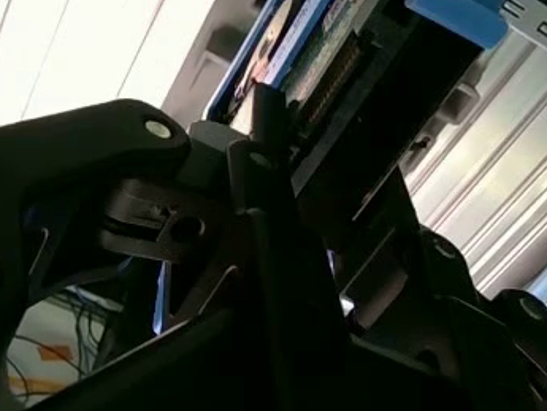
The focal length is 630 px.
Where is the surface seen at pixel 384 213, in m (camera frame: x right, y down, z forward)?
(0.024, 0.002, 0.136)

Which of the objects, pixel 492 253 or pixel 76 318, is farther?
pixel 76 318

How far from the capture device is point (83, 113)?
10.4cm

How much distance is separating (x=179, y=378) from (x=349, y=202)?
0.238ft

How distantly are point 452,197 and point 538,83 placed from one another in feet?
0.39

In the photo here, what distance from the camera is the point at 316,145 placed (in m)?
0.14

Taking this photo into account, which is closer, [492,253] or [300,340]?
[300,340]

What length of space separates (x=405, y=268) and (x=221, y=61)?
1.136 feet

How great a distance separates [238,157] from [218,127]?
0.02 metres

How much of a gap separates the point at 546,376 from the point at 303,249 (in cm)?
4.9

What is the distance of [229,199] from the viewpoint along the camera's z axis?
0.11 m

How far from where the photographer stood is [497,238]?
0.57 meters

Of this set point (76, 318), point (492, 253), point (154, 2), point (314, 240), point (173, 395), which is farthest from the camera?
point (76, 318)

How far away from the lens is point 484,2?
0.383 feet

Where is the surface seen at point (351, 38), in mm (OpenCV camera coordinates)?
(16, -35, 132)

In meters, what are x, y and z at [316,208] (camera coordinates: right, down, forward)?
(0.009, 0.001, 0.137)

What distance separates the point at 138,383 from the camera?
7.1 centimetres

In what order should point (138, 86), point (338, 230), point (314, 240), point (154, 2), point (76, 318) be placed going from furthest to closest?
point (76, 318) > point (138, 86) > point (154, 2) > point (338, 230) > point (314, 240)

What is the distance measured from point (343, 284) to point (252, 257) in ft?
0.16

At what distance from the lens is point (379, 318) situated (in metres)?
0.12

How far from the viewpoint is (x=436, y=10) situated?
0.12 meters

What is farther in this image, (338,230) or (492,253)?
(492,253)

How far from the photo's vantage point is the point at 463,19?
0.12m
